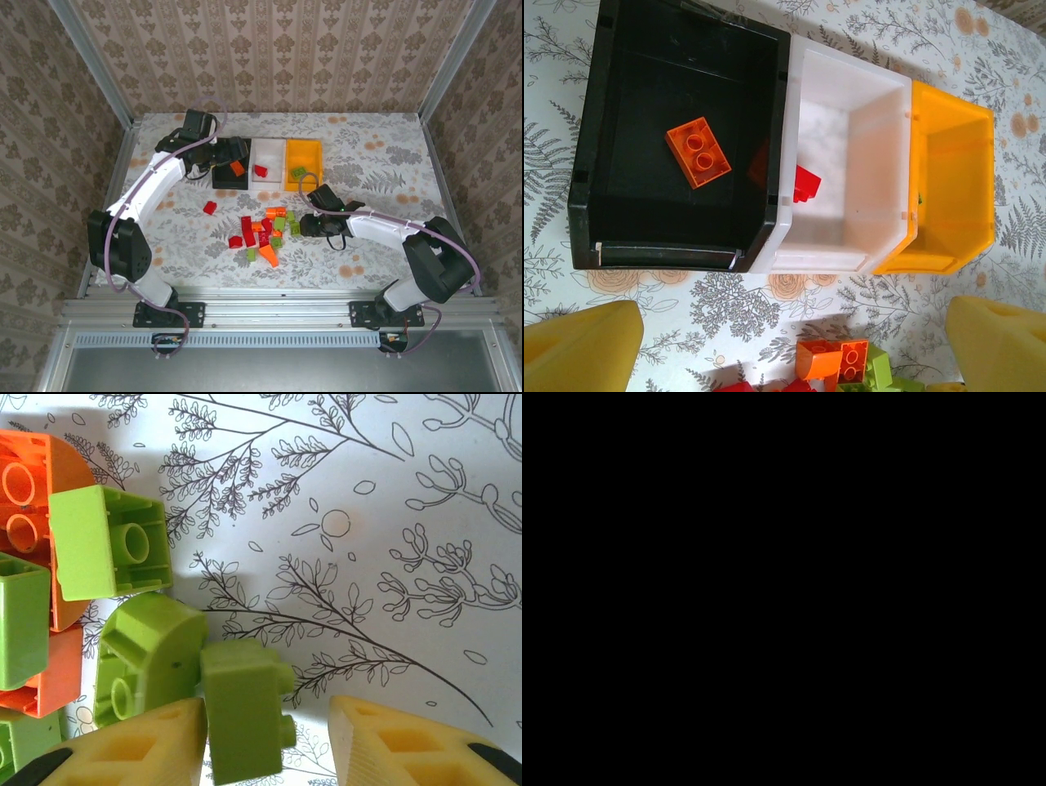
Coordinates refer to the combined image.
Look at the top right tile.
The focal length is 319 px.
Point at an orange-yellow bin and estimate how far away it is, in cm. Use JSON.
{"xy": [956, 163], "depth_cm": 35.5}
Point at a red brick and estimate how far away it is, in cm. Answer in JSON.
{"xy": [805, 183], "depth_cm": 28.0}
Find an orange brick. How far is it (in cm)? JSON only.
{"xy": [696, 152], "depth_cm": 25.2}
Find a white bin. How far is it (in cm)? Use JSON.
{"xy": [850, 138], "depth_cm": 34.0}
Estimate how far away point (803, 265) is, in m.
0.269
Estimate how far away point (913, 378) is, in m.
0.362
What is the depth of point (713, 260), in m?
0.234
